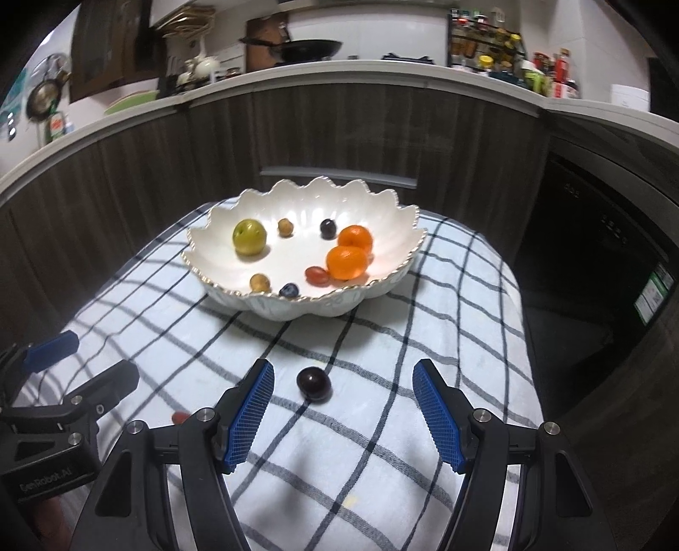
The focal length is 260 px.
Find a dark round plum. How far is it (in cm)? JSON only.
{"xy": [314, 385], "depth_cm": 18.8}
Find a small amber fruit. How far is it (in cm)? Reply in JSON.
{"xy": [286, 226], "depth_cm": 36.7}
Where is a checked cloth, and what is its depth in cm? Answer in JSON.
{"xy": [350, 471], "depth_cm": 15.2}
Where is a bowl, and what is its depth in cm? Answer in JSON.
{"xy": [225, 272], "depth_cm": 30.3}
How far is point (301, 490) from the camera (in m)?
0.14
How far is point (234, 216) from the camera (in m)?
0.35
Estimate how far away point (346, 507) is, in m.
0.13
